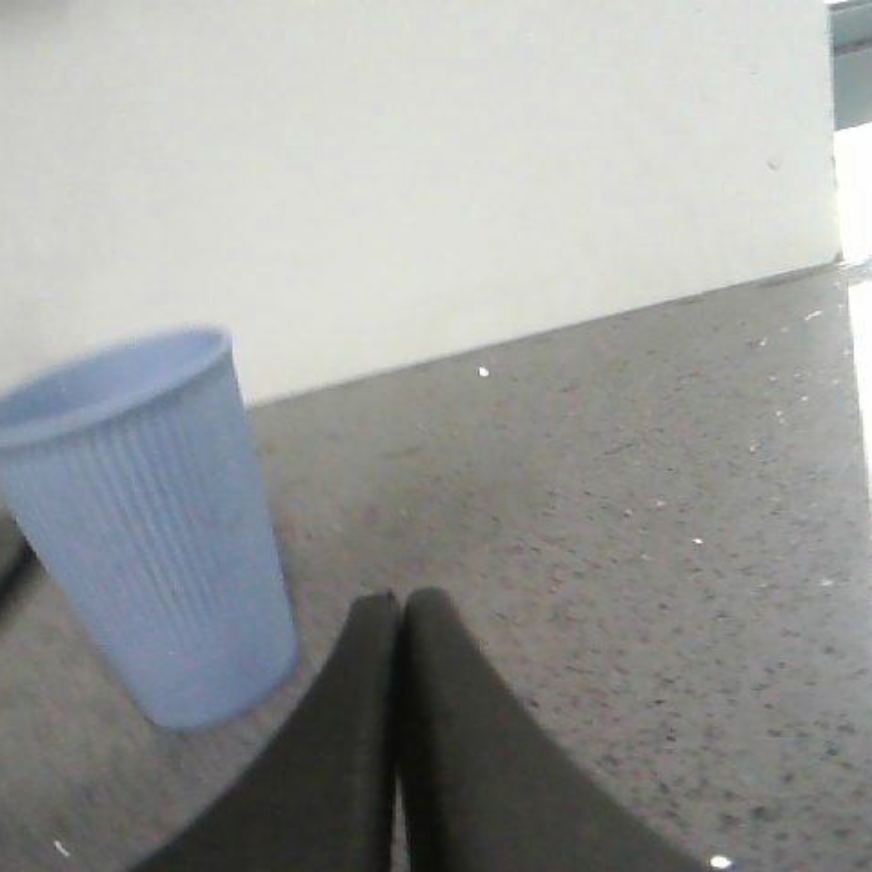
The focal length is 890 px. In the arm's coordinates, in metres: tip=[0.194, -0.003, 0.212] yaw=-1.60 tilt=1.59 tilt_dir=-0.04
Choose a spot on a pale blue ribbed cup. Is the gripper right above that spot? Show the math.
Pale blue ribbed cup: at (120, 458)
Going straight down, the gripper lands: below the image
Offset right in the image ~ -0.078 m
Offset up in the image ~ 0.121 m
Image right, in the arm's axes = (cos(yaw), sin(yaw)) = (cos(-1.60), sin(-1.60)) = (-0.029, -1.000)
Image up, in the arm's axes = (-sin(yaw), cos(yaw)) = (1.000, -0.029)
Move = offset right * image right + offset up * image up = -0.078 * (-0.029, -1.000) + 0.121 * (1.000, -0.029) = (0.123, 0.074) m
New position = tip + move = (0.194, -0.003) + (0.123, 0.074) = (0.317, 0.071) m
Distance to move = sqrt(0.123**2 + 0.074**2) = 0.144 m
Lined up (within 0.02 m)? 0.144 >= 0.02, so no
